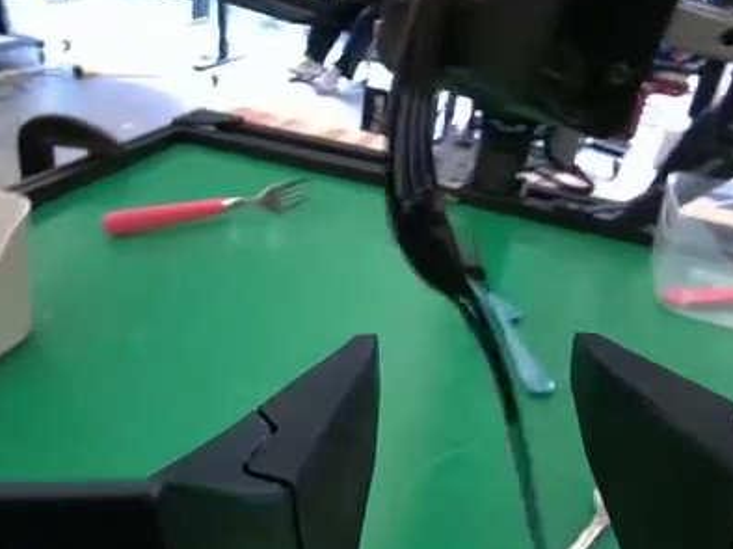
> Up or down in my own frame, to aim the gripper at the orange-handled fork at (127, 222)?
Down.
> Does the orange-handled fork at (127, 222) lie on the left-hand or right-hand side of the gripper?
Left.
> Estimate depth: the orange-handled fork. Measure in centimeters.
47.7 cm.
